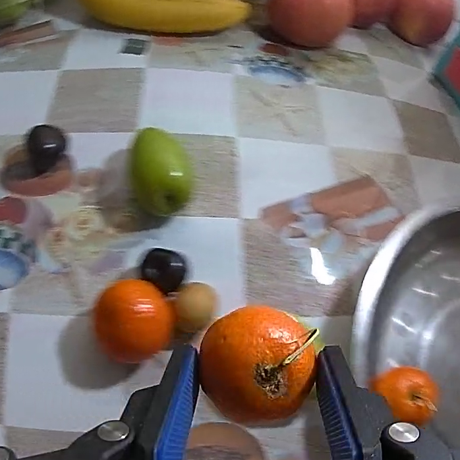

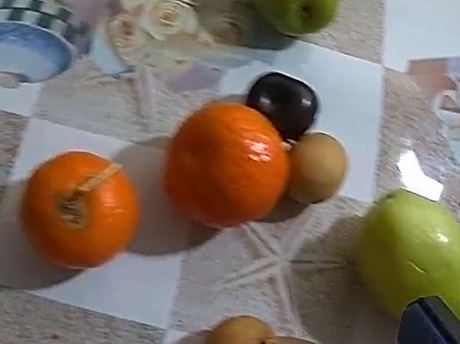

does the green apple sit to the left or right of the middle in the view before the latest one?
left
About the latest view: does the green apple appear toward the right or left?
right
